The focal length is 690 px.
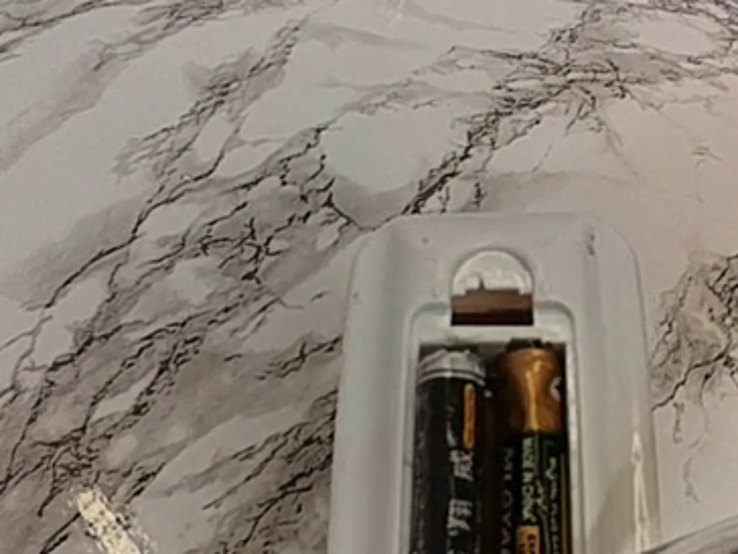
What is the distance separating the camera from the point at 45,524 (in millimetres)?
149

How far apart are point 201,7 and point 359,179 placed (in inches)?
5.46

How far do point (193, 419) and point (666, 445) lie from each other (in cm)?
13.8

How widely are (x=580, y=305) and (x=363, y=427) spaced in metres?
0.037

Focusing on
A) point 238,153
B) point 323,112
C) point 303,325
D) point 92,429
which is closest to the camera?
point 92,429

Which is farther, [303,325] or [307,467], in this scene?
[303,325]

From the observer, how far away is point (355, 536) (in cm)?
8.8

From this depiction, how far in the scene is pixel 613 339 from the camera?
9.6cm

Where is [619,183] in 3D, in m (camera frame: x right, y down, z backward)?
(0.102, -0.040, -0.268)

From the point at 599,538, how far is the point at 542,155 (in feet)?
0.694

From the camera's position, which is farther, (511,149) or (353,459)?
(511,149)

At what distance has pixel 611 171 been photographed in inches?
10.75

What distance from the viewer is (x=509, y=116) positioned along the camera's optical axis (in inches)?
11.22

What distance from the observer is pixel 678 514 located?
0.570ft

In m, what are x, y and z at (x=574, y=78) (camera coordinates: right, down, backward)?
(0.099, -0.100, -0.318)

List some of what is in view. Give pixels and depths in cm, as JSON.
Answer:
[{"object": "white remote control", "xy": [493, 254], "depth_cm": 10.5}]

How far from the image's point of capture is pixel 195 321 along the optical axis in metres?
0.193

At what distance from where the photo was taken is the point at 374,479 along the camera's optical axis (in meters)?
0.091
